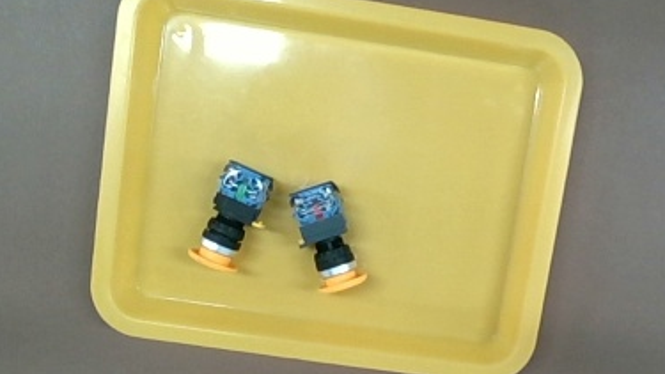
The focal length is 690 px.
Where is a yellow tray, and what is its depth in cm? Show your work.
Location: (435, 116)
Edges: (105, 146), (557, 211)
Apparent size = √((557 − 105)² + (211 − 146)²) = 457 px
Real size ≈ 33.1 cm
Depth = focal length × real size ÷ apparent size = 690 × 33.1 ÷ 457 = 50.0 cm
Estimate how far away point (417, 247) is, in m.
0.535
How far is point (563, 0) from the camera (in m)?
0.516
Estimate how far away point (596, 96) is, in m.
0.526
